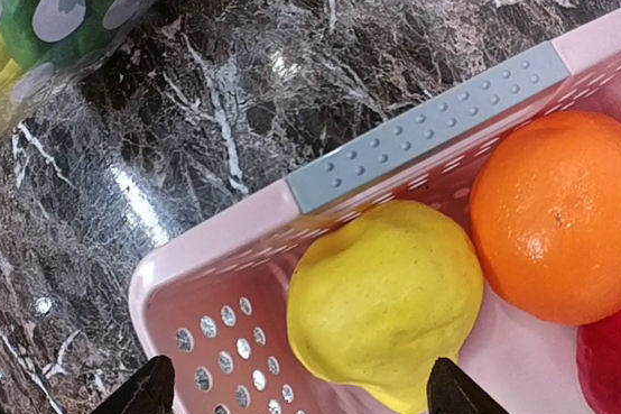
The remaining forward travel before the fingers are even with the yellow lemon at 386,291 is 2.0 centimetres.
To grasp the pink slotted basket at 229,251, the jaws have to slide left.
I need to move sideways to line up with the yellow lemon at 386,291, and the move is 2.4 centimetres right.
Ignoring sideways offset, the pink slotted basket is ahead of the fingertips along the approach axis by 2.1 centimetres.
Relative to where the jaws point in the wrist view, the yellow lemon at 386,291 is 1.5 centimetres up.
